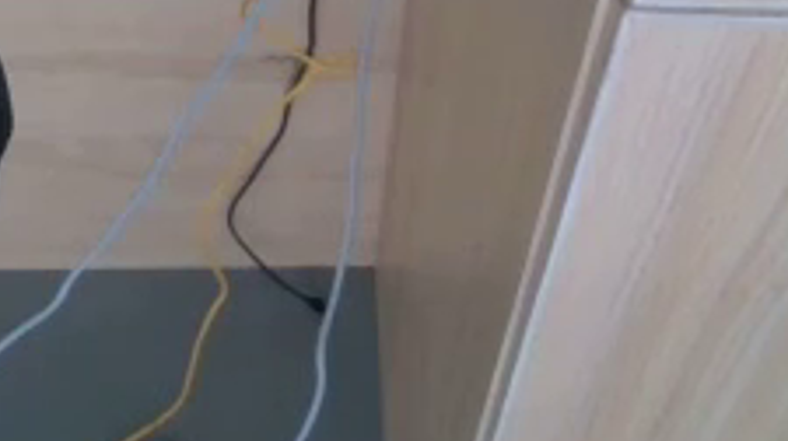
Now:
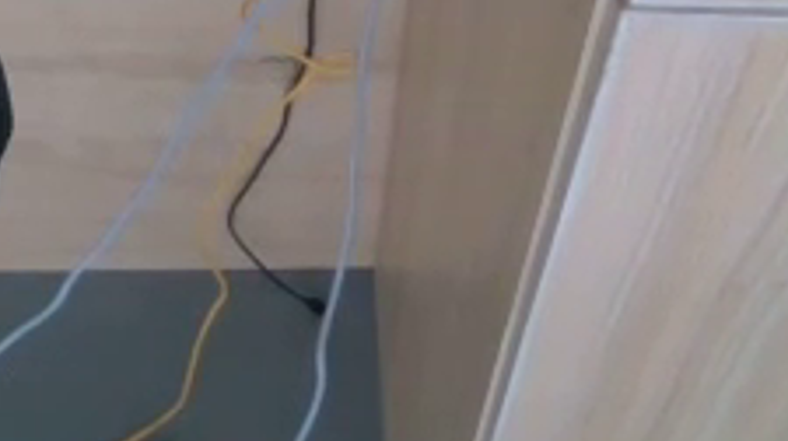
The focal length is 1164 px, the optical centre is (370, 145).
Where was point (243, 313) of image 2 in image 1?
[243, 311]
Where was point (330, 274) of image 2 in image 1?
[331, 273]
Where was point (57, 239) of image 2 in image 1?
[58, 238]
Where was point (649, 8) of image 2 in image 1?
[652, 9]
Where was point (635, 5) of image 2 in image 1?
[637, 5]
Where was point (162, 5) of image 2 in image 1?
[163, 4]
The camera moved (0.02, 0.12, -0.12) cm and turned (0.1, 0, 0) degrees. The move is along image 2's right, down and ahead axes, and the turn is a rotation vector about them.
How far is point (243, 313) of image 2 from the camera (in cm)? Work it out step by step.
Match in image 1: (243, 311)
Lens distortion: small
With the camera's turn undone = (243, 311) rotated by (-0.1, 0, 0) degrees = (243, 313)
Parallax in x = 243 - 243 = 0 px, too small to triangulate
Estimated depth ≈ 119.4 cm
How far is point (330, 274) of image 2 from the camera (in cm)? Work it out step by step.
Match in image 1: (331, 273)
Lens distortion: small
With the camera's turn undone = (331, 273) rotated by (-0.1, 0, 0) degrees = (331, 275)
Parallax in x = 331 - 330 = 1 px, too small to triangulate
Estimated depth ≈ 123.0 cm
